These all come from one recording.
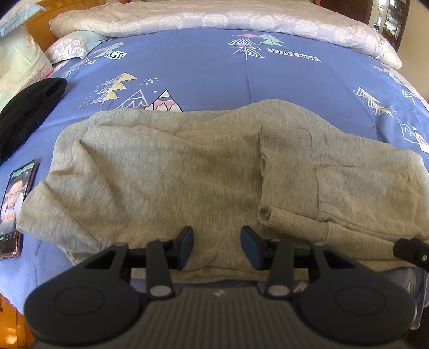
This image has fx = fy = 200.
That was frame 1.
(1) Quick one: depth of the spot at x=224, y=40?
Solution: 50.9 centimeters
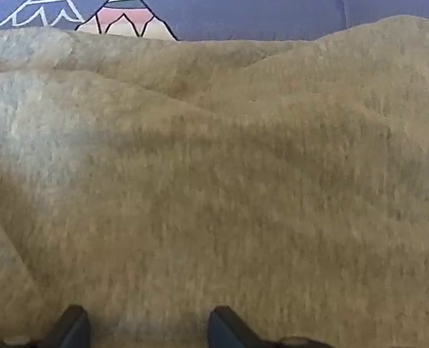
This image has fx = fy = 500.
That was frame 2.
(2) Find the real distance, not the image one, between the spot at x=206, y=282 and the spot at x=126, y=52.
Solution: 13.4 centimeters
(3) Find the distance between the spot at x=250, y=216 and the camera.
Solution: 17.0 centimeters
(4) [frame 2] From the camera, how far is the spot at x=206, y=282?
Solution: 15.9 centimeters
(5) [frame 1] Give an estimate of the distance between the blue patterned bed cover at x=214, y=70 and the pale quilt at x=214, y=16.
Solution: 49.5 centimeters
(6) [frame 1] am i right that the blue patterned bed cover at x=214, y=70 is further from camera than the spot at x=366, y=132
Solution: yes
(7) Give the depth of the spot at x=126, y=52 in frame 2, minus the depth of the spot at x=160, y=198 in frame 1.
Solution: 8.3 centimeters
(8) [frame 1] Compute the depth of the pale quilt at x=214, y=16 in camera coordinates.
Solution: 59.3 centimeters
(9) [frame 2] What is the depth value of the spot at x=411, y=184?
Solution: 17.3 centimeters
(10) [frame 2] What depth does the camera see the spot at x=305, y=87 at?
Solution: 20.8 centimeters
